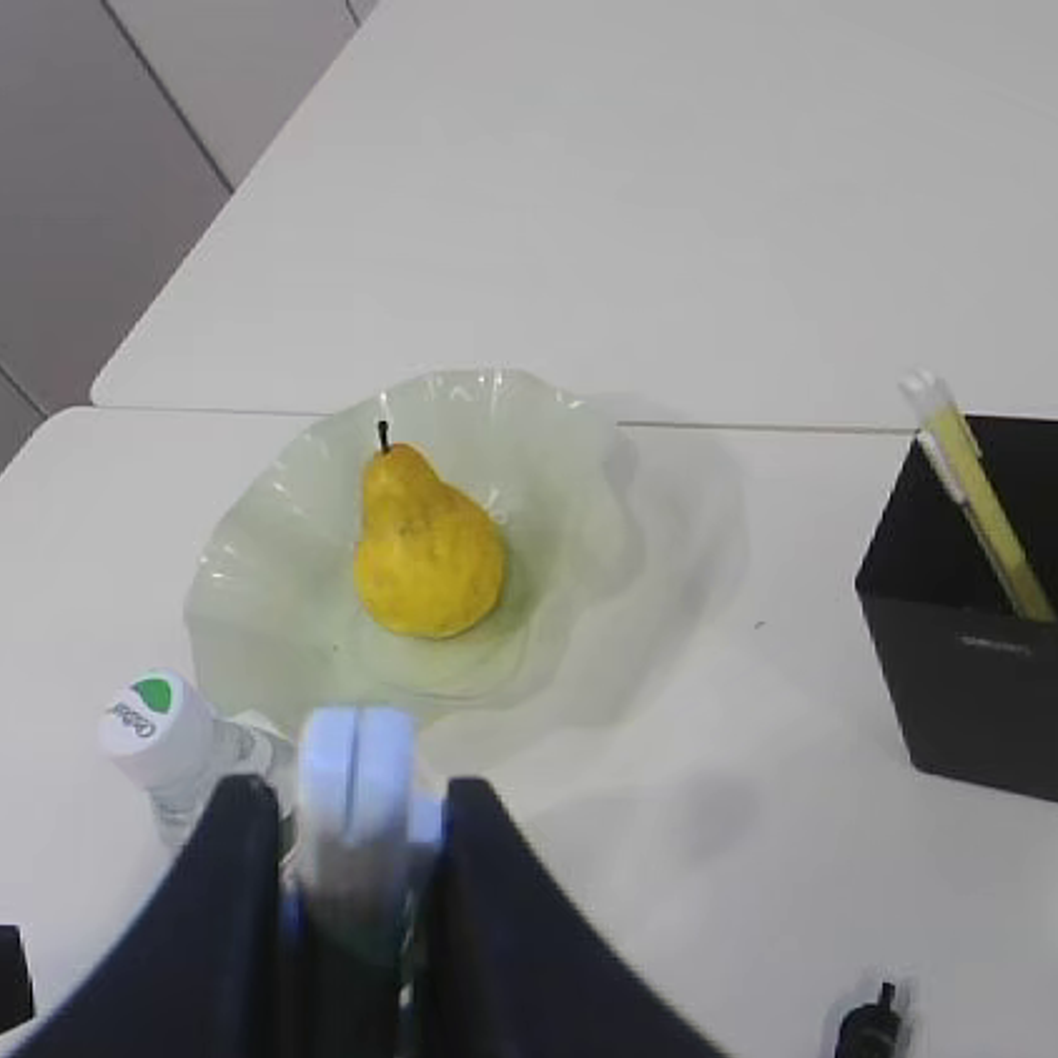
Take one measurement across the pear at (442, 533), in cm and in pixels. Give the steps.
Physical size: about 6.2 cm
Endpoints: (361, 525), (498, 539)
Size in the image = sqrt((498 - 361)^2 + (539 - 525)^2) = 138 px
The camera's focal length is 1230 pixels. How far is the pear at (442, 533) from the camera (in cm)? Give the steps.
Depth = focal length * physical size / size in the image = 1230 * 6.2 / 138 = 55.3 cm
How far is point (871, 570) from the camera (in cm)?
37.4
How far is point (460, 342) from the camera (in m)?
0.74
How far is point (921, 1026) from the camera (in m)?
0.38
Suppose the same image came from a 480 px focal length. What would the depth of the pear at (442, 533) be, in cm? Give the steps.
Depth = focal length * physical size / size in the image = 480 * 6.2 / 138 = 21.6 cm
